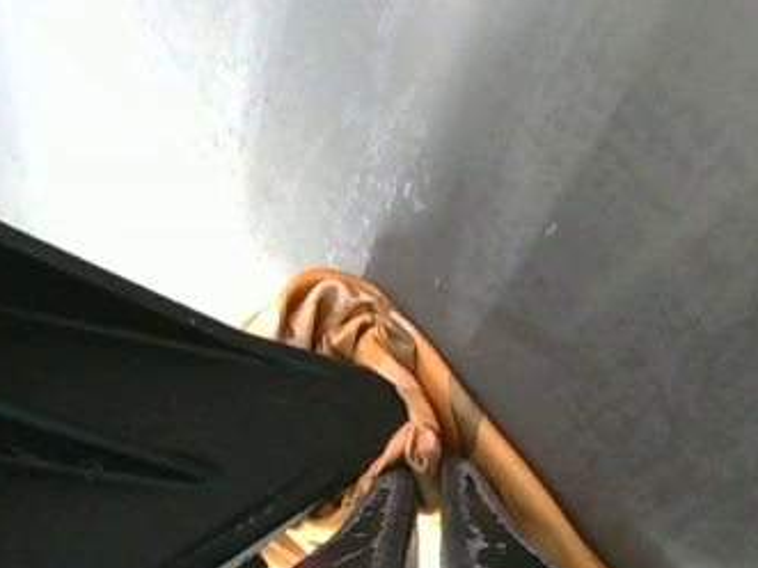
Q: How much reach is still needed along the approach axis to get level with the fabric @ 337,314? Report lengths in cm.
A: 2
